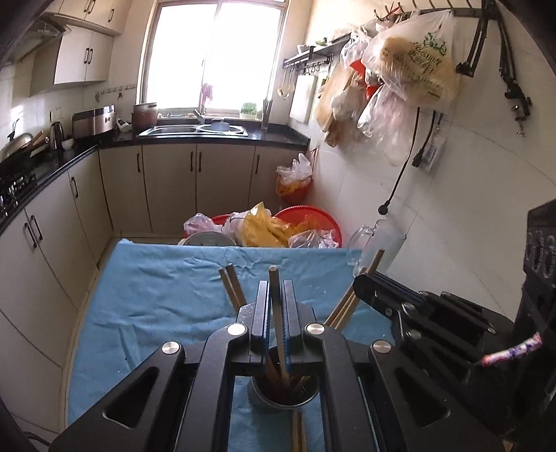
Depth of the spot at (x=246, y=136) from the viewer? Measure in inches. 50.0 in
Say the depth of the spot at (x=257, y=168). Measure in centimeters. 135.4 cm
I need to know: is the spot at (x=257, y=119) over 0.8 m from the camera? Yes
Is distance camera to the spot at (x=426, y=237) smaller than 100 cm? Yes
